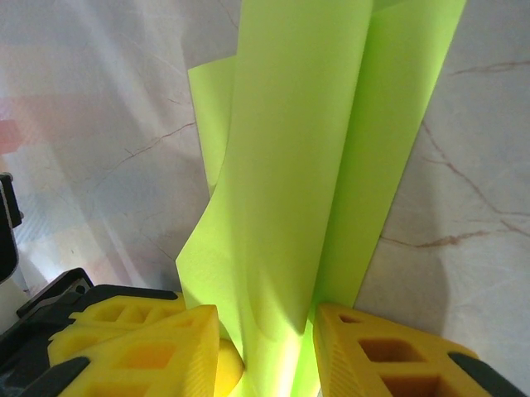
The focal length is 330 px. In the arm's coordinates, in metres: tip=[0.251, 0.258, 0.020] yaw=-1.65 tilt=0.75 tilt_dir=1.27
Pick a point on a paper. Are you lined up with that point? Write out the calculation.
Paper: pixel (251, 260)
Where the gripper would land if it went straight down: (268, 320)
Offset right in the picture ~ -0.007 m
Offset up in the picture ~ 0.016 m
Picture right, in the arm's axes = (cos(yaw), sin(yaw)) = (cos(-1.65), sin(-1.65)) = (-0.079, -0.997)
Picture up, in the arm's axes = (-sin(yaw), cos(yaw)) = (0.997, -0.079)
Move = offset right * picture right + offset up * picture up = -0.007 * (-0.079, -0.997) + 0.016 * (0.997, -0.079) = (0.017, 0.006) m
Target = tip + move = (0.251, 0.258) + (0.017, 0.006) = (0.268, 0.264) m
Distance to move = sqrt(0.017**2 + 0.006**2) = 0.018 m
Lined up (within 0.02 m)? 0.018 < 0.02, so yes
